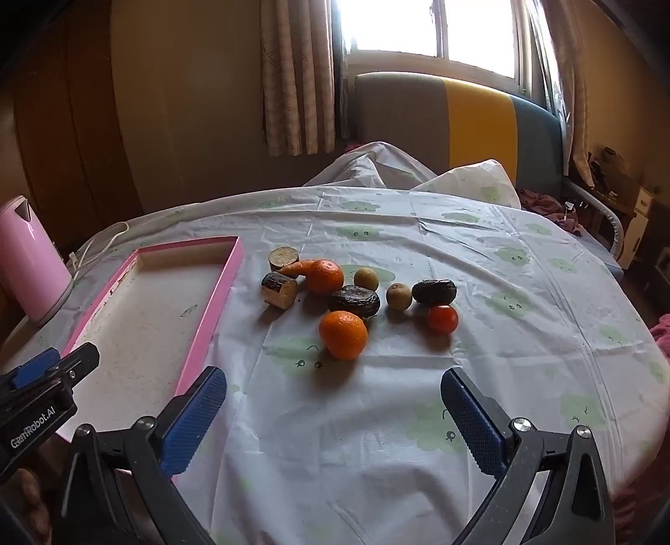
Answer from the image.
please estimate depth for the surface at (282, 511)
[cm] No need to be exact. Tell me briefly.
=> The range from the camera to the surface at (282, 511) is 12 centimetres.
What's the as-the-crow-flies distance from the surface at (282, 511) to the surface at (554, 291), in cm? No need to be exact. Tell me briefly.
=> Measured in 3D, the distance from the surface at (282, 511) to the surface at (554, 291) is 39 centimetres.
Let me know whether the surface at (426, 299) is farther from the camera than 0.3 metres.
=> no
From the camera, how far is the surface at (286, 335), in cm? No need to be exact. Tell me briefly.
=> The camera is separated from the surface at (286, 335) by 23 centimetres.
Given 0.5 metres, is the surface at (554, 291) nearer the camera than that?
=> yes
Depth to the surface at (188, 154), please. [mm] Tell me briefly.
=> Looking through the camera, the surface at (188, 154) is about 1145 millimetres away.
